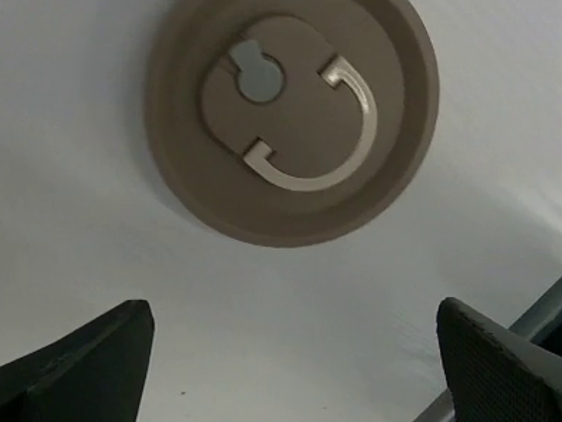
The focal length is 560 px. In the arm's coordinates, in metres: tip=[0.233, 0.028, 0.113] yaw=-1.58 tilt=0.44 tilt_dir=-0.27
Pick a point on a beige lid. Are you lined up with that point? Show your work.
Beige lid: pixel (294, 81)
Spot straight below the gripper: (266, 196)
Gap right in the picture ≈ 0.012 m
Gap up in the picture ≈ 0.046 m
Picture right, in the arm's axes = (cos(yaw), sin(yaw)) = (cos(-1.58), sin(-1.58)) = (-0.009, -1.000)
Picture up, in the arm's axes = (-sin(yaw), cos(yaw)) = (1.000, -0.009)
Move = gap right * picture right + gap up * picture up = 0.012 * (-0.009, -1.000) + 0.046 * (1.000, -0.009) = (0.046, -0.012) m
Goal = tip + move = (0.233, 0.028) + (0.046, -0.012) = (0.279, 0.016) m
Distance to move = sqrt(0.046^2 + (-0.012)^2) = 0.048 m
Lined up (within 0.02 m)? 0.048 >= 0.02, so no
